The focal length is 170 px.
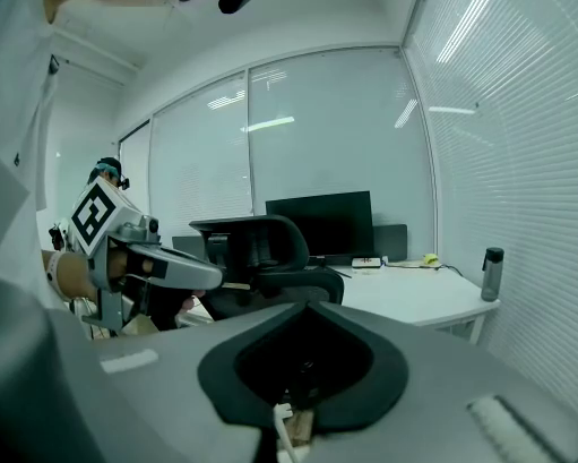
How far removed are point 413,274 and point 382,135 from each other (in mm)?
900

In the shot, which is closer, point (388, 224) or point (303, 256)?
point (303, 256)

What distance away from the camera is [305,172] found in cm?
112.2

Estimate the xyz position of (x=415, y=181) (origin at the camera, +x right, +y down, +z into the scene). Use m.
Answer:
(0.826, -0.318, 0.915)

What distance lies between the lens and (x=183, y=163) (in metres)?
1.431

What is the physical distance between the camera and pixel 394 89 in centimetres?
84.8

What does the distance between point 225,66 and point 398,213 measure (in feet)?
6.602

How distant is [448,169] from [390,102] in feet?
2.011

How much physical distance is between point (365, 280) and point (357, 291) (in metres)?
0.130

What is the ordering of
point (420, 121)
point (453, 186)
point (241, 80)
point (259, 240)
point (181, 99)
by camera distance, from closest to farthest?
point (259, 240), point (453, 186), point (420, 121), point (241, 80), point (181, 99)

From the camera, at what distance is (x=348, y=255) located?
96.1 centimetres

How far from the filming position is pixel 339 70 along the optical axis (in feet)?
3.064

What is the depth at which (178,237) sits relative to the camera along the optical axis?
1499mm

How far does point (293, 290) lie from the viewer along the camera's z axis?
42.8 cm

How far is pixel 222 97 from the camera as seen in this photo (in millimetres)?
1240

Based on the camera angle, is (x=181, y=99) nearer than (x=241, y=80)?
No

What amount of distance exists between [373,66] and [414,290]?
60.25 inches

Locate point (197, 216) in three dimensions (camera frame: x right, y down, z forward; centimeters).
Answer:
(-81.6, -12.2, 143.9)

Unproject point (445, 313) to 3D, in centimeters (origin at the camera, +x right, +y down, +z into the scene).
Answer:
(54.6, 30.5, 44.2)

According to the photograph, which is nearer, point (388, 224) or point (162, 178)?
point (388, 224)

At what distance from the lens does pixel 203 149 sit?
134.7cm

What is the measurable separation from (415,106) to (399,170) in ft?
1.658

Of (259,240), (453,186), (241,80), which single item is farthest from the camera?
(241,80)
